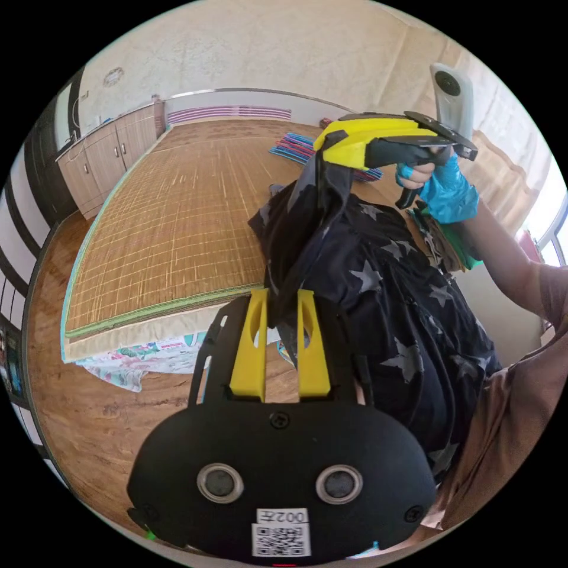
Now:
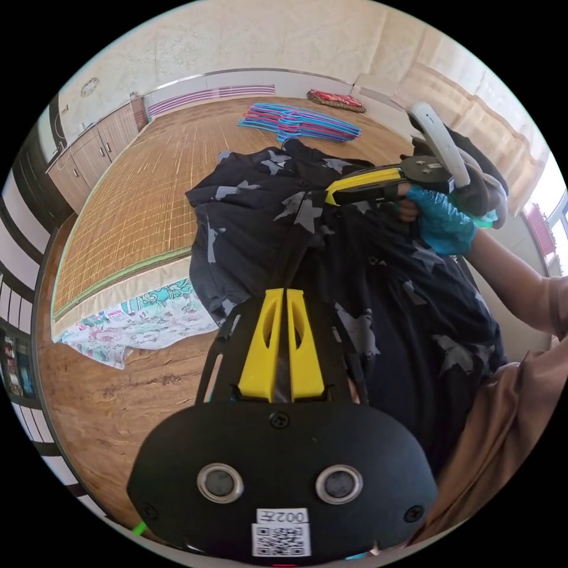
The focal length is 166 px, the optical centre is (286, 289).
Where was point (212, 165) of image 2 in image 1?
[262, 196]
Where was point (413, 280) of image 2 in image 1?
[433, 315]
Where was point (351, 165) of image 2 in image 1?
[383, 214]
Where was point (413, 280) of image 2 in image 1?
[432, 315]
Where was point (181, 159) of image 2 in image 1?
[223, 181]
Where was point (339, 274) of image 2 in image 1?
[390, 313]
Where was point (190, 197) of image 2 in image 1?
[256, 230]
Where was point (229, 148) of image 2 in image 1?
[272, 178]
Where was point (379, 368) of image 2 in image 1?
[425, 377]
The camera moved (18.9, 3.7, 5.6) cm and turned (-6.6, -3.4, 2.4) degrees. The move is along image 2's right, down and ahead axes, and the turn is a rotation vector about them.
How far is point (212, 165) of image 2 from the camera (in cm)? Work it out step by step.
Match in image 1: (262, 196)
Lens distortion: too large to triangulate
Depth by eye ≈ 45.5 cm
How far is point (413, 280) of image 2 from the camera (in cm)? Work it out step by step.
Match in image 1: (432, 315)
Lens distortion: too large to triangulate
Depth by eye ≈ 31.4 cm
